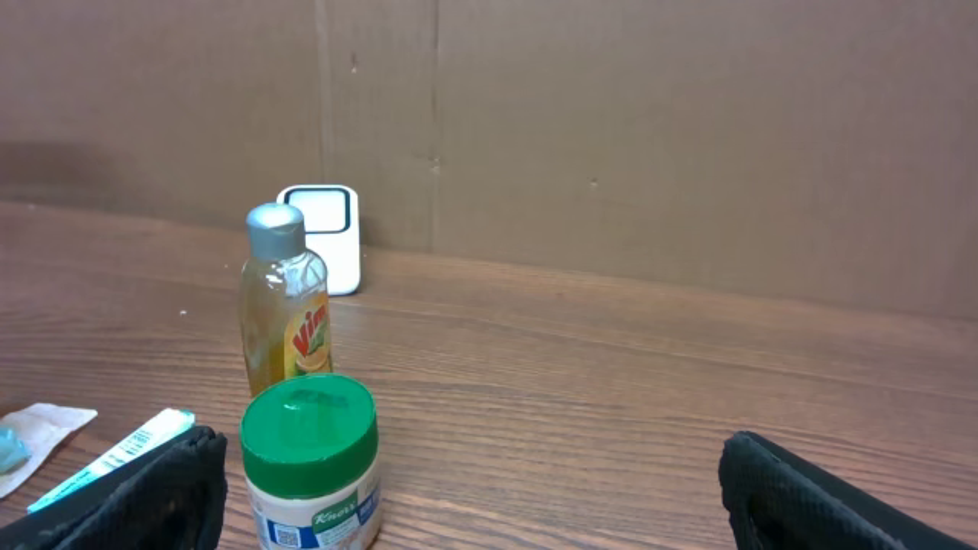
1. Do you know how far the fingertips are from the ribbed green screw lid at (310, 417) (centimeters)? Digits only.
17.8
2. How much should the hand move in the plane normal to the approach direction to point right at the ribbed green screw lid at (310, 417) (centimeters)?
left by 8.7; down by 9.7
